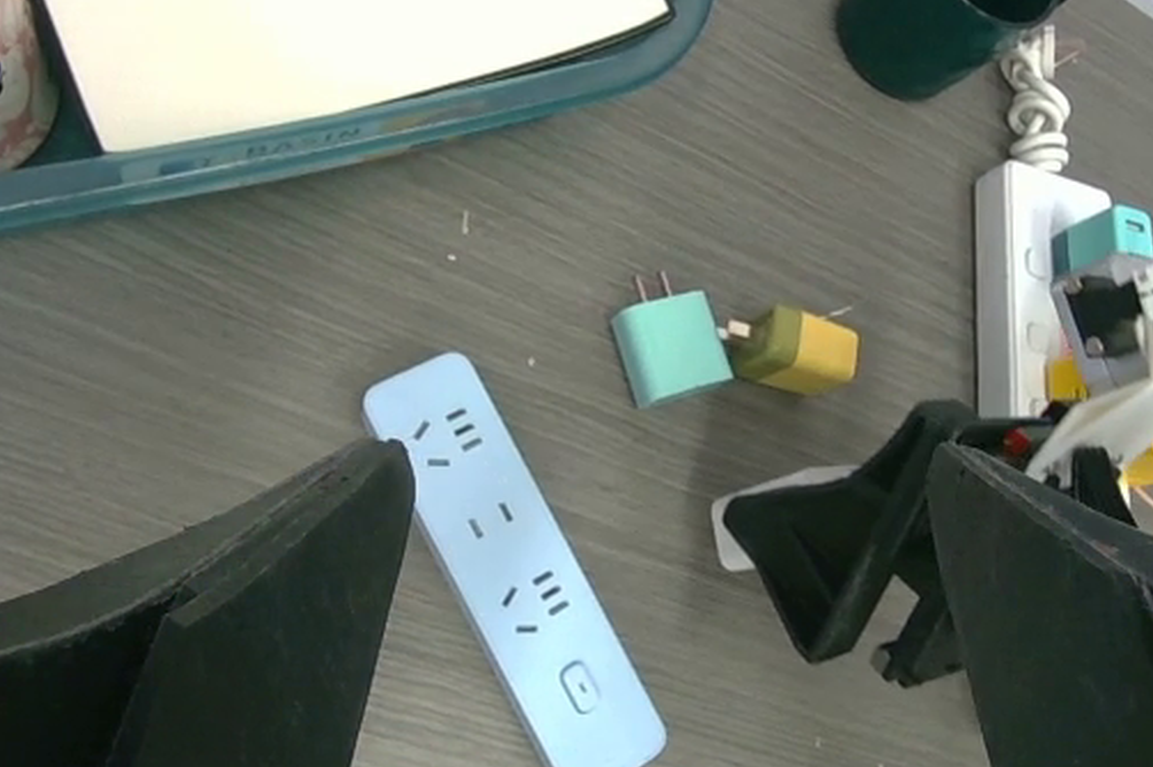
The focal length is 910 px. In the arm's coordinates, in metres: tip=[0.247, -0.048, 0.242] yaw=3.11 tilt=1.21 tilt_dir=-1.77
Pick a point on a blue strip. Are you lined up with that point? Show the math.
Blue strip: pixel (515, 575)
Going straight down, the gripper lands at: (452, 564)
Offset right in the picture ≈ 0.023 m
Offset up in the picture ≈ -0.003 m
Picture right, in the arm's axes = (cos(yaw), sin(yaw)) = (cos(3.11), sin(3.11)) = (-1.000, 0.032)
Picture up, in the arm's axes = (-sin(yaw), cos(yaw)) = (-0.032, -1.000)
Move = offset right * picture right + offset up * picture up = 0.023 * (-1.000, 0.032) + (-0.003) * (-0.032, -1.000) = (-0.023, 0.004) m
Target = tip + move = (0.247, -0.048) + (-0.023, 0.004) = (0.224, -0.044) m
Distance to move = sqrt((-0.023)^2 + 0.004^2) = 0.023 m
Lined up (within 0.02 m)? 0.023 >= 0.02, so no
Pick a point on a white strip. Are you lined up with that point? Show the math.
White strip: pixel (1016, 265)
Going straight down, the gripper lands at: (452, 564)
Offset right in the picture ≈ 0.277 m
Offset up in the picture ≈ 0.160 m
Picture right, in the arm's axes = (cos(yaw), sin(yaw)) = (cos(3.11), sin(3.11)) = (-1.000, 0.032)
Picture up, in the arm's axes = (-sin(yaw), cos(yaw)) = (-0.032, -1.000)
Move = offset right * picture right + offset up * picture up = 0.277 * (-1.000, 0.032) + 0.160 * (-0.032, -1.000) = (-0.282, -0.151) m
Target = tip + move = (0.247, -0.048) + (-0.282, -0.151) = (-0.035, -0.199) m
Distance to move = sqrt((-0.282)^2 + (-0.151)^2) = 0.320 m
Lined up (within 0.02 m)? 0.320 >= 0.02, so no
